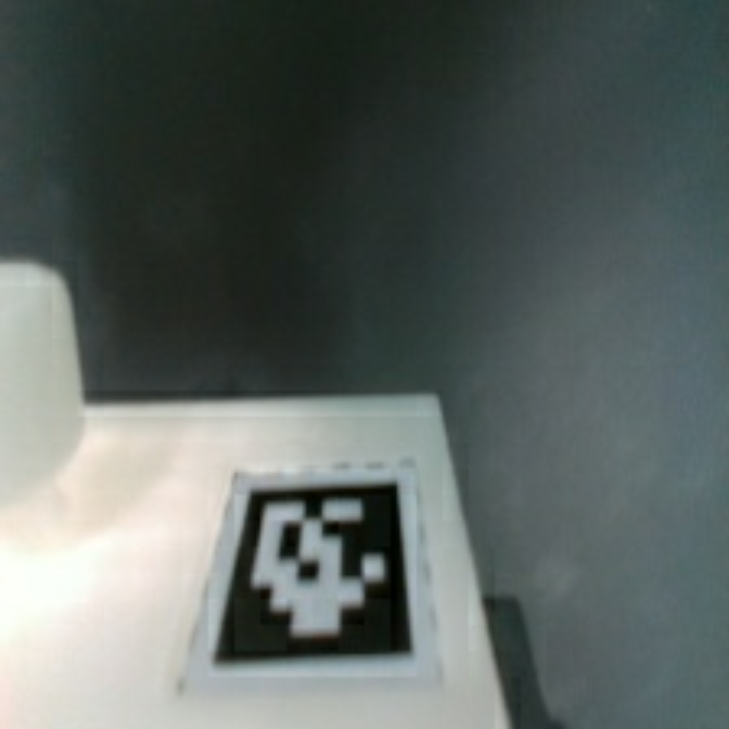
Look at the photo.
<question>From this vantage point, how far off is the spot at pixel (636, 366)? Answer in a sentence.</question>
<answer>The range from the camera to the spot at pixel (636, 366) is 147 millimeters.</answer>
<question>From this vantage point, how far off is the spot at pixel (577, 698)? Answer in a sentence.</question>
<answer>The range from the camera to the spot at pixel (577, 698) is 172 millimeters.</answer>
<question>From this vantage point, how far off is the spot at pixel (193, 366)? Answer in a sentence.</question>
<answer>The range from the camera to the spot at pixel (193, 366) is 147 millimeters.</answer>
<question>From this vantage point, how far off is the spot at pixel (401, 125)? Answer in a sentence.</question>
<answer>The range from the camera to the spot at pixel (401, 125) is 133 millimeters.</answer>
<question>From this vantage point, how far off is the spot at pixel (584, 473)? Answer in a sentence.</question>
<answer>The range from the camera to the spot at pixel (584, 473) is 154 millimeters.</answer>
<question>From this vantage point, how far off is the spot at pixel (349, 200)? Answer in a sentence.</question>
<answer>The range from the camera to the spot at pixel (349, 200) is 137 millimeters.</answer>
